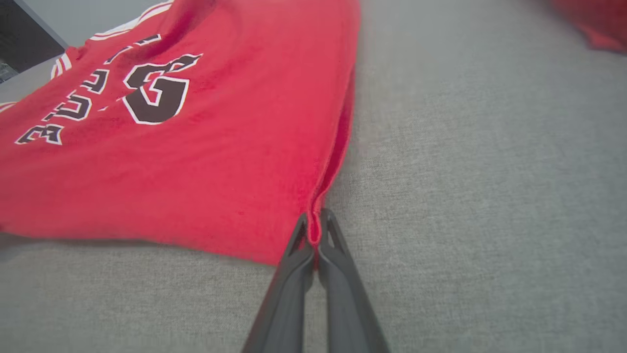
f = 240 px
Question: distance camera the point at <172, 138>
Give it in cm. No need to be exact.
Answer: approx. 16 cm

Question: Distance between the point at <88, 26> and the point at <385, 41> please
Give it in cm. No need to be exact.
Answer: approx. 88 cm

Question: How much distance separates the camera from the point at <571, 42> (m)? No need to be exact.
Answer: approx. 0.14 m

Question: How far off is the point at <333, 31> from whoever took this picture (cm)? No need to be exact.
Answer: approx. 18 cm

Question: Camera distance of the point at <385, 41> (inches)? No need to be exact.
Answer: approx. 7 in

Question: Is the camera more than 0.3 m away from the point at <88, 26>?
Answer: yes

